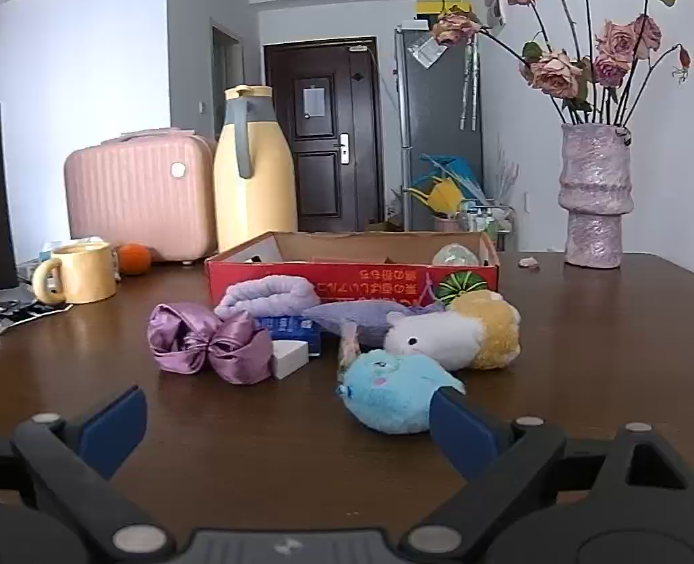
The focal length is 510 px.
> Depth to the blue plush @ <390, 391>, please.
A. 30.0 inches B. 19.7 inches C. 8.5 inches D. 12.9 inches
D
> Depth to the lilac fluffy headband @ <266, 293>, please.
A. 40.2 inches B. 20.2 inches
B
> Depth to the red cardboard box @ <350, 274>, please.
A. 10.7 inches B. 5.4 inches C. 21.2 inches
C
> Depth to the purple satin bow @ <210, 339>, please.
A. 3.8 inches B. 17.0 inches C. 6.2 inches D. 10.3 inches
B
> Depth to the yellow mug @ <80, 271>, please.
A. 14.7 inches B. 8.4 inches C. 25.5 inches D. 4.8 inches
C
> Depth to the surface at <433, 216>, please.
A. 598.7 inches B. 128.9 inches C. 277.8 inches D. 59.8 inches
B
